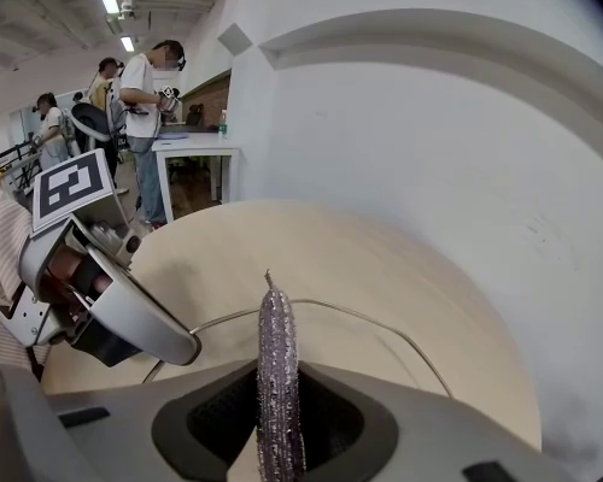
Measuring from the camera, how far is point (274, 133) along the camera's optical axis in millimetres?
1232

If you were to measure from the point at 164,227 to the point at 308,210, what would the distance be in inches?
15.35

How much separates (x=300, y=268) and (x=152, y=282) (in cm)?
25.5

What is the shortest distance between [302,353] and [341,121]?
96.4 cm

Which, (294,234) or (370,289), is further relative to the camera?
(294,234)

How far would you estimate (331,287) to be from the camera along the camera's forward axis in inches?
12.47

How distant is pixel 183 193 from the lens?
1995 mm

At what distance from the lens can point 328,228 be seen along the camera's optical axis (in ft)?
1.626

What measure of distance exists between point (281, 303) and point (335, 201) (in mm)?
890

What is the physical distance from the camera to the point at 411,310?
31.8 centimetres

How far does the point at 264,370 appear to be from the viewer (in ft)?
0.248

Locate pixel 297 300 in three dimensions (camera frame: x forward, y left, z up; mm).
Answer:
(265, 6, -90)

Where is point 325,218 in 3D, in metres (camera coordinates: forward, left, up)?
(0.539, -0.069, 0.066)

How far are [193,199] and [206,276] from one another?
2062mm

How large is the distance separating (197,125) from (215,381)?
3867mm

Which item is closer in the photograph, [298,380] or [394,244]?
[298,380]

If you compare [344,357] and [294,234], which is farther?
[294,234]

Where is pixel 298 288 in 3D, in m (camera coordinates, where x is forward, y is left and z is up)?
(0.295, 0.004, -0.079)

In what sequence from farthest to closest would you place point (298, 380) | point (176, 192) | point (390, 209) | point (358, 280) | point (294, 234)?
1. point (176, 192)
2. point (390, 209)
3. point (294, 234)
4. point (358, 280)
5. point (298, 380)

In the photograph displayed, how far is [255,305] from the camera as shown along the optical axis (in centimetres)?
24.6

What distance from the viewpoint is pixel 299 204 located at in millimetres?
579

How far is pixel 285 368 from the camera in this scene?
0.253 feet

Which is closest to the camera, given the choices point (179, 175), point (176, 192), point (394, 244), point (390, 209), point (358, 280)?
point (358, 280)
